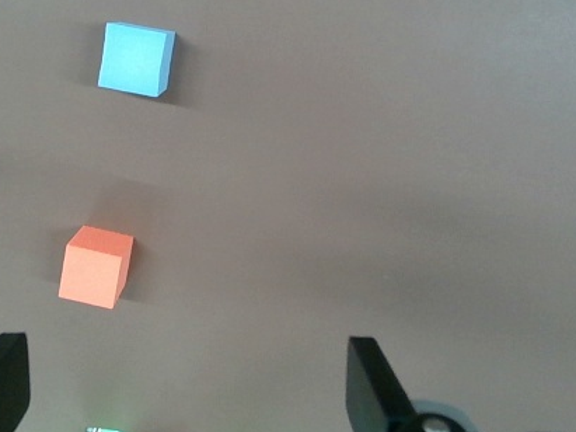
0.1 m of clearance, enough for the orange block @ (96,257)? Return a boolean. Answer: True
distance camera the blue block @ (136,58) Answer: 51.4 cm or so.
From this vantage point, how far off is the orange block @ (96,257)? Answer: The camera is 56.6 cm from the orange block @ (96,257).
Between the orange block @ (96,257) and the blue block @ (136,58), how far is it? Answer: Estimated: 21.2 cm.
